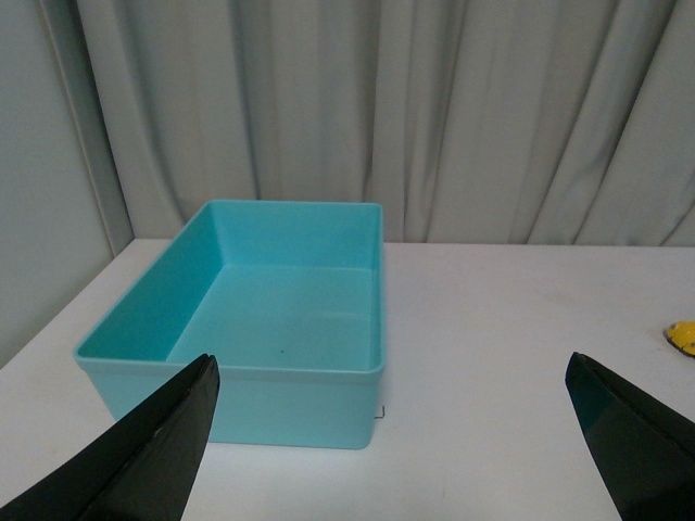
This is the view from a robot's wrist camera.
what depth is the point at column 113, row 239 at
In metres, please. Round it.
Its depth is about 0.64 metres.
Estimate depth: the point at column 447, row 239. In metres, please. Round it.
Roughly 0.67 metres.
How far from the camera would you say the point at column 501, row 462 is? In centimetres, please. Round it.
Maybe 36 centimetres.
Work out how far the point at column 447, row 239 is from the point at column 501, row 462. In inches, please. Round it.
Straight line: 15 inches.
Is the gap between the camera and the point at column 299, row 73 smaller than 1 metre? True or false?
True.
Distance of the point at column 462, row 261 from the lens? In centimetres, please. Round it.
That's 66 centimetres.
